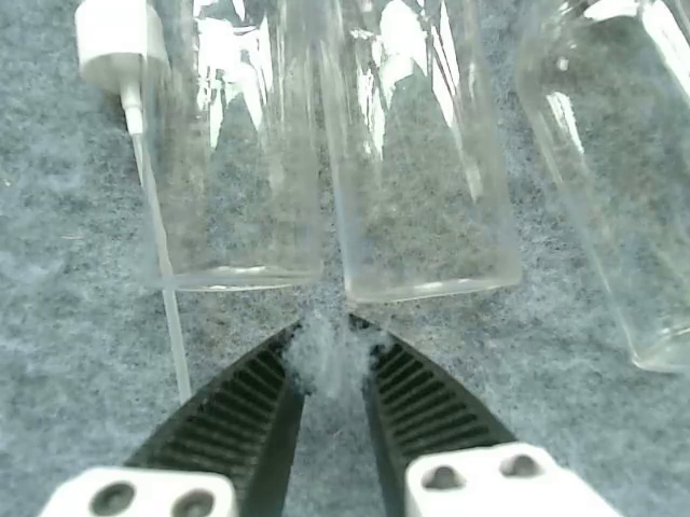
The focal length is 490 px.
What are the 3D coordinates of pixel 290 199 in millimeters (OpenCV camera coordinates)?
(-16, -17, 141)

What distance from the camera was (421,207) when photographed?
13.9 centimetres

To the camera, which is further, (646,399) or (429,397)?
(646,399)

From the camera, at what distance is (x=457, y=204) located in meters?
0.139

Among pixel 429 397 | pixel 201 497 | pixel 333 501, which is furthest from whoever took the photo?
pixel 333 501

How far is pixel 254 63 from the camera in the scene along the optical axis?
0.474ft

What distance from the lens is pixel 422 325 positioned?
136 mm

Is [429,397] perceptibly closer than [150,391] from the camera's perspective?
Yes

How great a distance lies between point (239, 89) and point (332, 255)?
0.056m

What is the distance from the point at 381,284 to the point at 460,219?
3.0 cm

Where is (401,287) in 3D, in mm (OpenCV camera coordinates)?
(16, 8, 137)

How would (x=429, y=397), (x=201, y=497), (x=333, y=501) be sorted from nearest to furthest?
1. (x=201, y=497)
2. (x=429, y=397)
3. (x=333, y=501)

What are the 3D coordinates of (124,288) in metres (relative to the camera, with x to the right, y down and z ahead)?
(-0.063, 0.009, 0.139)

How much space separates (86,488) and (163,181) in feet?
0.300

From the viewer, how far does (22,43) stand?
0.147 meters

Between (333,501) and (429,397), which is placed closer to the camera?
(429,397)

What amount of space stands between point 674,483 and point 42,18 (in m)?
0.227

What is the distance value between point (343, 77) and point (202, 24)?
45mm

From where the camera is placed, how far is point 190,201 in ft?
0.462

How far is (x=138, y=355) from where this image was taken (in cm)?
13.7

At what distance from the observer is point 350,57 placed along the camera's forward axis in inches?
5.67

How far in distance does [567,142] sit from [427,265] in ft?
0.178

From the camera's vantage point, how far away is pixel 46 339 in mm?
137
